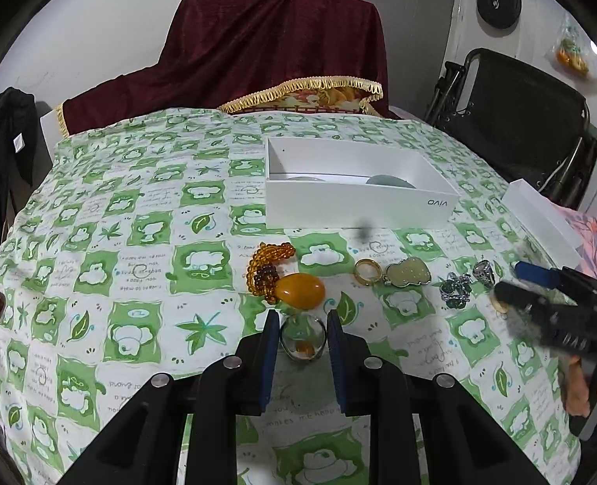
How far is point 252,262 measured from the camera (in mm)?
149

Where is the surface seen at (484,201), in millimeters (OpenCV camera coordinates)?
(287, -69, 287)

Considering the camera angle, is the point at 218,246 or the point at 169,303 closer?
the point at 169,303

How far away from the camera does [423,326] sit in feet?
0.471

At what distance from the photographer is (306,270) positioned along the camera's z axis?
0.170 metres

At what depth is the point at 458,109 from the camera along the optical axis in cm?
66.3

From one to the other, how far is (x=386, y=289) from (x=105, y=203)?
0.298 meters

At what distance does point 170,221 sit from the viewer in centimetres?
19.1

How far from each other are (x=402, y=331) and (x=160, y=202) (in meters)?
0.238

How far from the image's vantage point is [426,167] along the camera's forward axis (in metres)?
0.245

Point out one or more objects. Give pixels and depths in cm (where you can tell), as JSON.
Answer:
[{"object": "silver ring", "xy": [483, 273]}, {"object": "white box", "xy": [357, 208], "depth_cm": 19.4}]

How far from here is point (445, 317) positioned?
5.86 inches

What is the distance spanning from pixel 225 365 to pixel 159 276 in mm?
109

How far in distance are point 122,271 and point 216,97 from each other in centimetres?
40.3

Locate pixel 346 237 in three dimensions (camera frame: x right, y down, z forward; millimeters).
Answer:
(40, -5, 199)

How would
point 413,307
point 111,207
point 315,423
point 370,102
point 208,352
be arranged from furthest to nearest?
point 370,102, point 111,207, point 413,307, point 208,352, point 315,423

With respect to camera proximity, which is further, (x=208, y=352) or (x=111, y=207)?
(x=111, y=207)

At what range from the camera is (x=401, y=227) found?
216mm
